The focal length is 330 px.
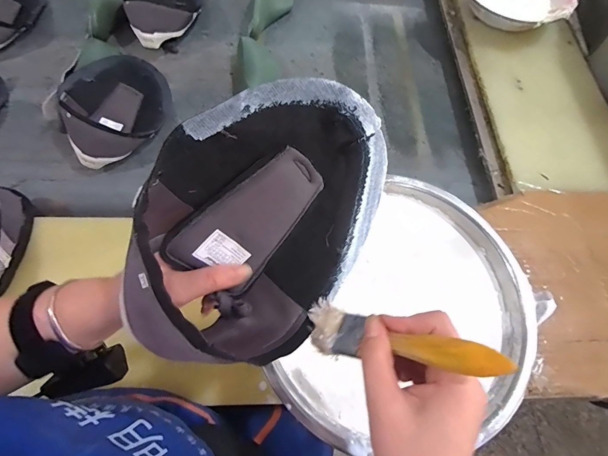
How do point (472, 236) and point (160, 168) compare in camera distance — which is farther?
point (472, 236)

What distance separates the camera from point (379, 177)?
0.302 m

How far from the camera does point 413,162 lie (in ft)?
2.223

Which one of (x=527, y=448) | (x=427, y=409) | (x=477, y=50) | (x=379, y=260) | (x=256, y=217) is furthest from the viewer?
(x=527, y=448)

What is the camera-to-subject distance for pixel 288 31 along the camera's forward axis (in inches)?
32.21

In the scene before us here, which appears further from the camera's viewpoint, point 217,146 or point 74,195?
point 74,195

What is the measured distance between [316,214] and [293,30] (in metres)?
0.710

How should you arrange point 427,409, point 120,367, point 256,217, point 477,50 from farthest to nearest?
point 477,50 → point 120,367 → point 256,217 → point 427,409

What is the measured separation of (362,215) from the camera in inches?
12.06

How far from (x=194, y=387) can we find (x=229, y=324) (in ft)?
0.726

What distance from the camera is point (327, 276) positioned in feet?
1.005

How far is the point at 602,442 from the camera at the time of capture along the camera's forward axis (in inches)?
44.26

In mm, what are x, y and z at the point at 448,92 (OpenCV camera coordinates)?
(331, -311, 750)

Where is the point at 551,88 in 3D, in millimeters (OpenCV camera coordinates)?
(517, -293, 679)

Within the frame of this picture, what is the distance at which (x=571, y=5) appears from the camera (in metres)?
0.679

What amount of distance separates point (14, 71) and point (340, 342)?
0.984 m

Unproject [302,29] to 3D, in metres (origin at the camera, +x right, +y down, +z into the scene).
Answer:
(-0.005, -0.502, 0.823)

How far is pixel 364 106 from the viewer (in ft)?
0.897

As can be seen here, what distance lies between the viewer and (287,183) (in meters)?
0.281

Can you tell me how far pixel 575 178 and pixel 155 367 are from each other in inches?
29.74

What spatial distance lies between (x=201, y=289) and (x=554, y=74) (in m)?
0.831

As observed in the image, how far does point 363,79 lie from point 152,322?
0.710 m

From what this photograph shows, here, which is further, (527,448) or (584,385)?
(527,448)
